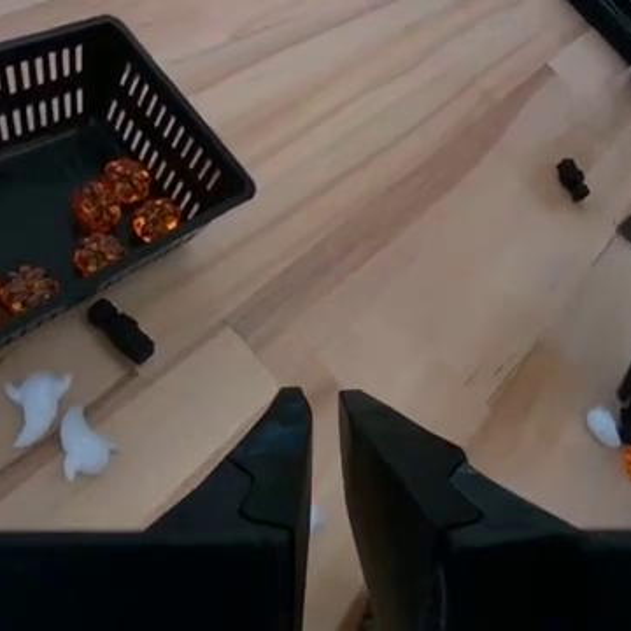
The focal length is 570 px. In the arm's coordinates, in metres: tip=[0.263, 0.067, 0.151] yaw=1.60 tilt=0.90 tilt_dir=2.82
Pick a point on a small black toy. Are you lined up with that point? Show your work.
Small black toy: at (109, 318)
Where the gripper would land if lowered straight down: (158, 526)
Error right in the picture ≈ -0.034 m
Error up in the picture ≈ 0.085 m
Picture right, in the arm's axes = (cos(yaw), sin(yaw)) = (cos(1.60), sin(1.60)) = (-0.029, 1.000)
Picture up, in the arm's axes = (-sin(yaw), cos(yaw)) = (-1.000, -0.029)
Move = error right × picture right + error up × picture up = -0.034 × (-0.029, 1.000) + 0.085 × (-1.000, -0.029) = (-0.084, -0.036) m
Goal = tip + move = (0.263, 0.067) + (-0.084, -0.036) = (0.179, 0.031) m
Length of the move = √((-0.084)² + (-0.036)²) = 0.091 m
Lined up (within 0.02 m)? 0.091 ≥ 0.02, so no
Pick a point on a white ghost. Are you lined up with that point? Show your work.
White ghost: at (42, 388)
Where the gripper would land if lowered straight down: (158, 526)
Error right in the picture ≈ -0.056 m
Error up in the picture ≈ 0.050 m
Picture right, in the arm's axes = (cos(yaw), sin(yaw)) = (cos(1.60), sin(1.60)) = (-0.029, 1.000)
Picture up, in the arm's axes = (-sin(yaw), cos(yaw)) = (-1.000, -0.029)
Move = error right × picture right + error up × picture up = -0.056 × (-0.029, 1.000) + 0.050 × (-1.000, -0.029) = (-0.048, -0.057) m
Goal = tip + move = (0.263, 0.067) + (-0.048, -0.057) = (0.215, 0.010) m
Length of the move = √((-0.048)² + (-0.057)²) = 0.075 m
Lined up (within 0.02 m)? 0.075 ≥ 0.02, so no
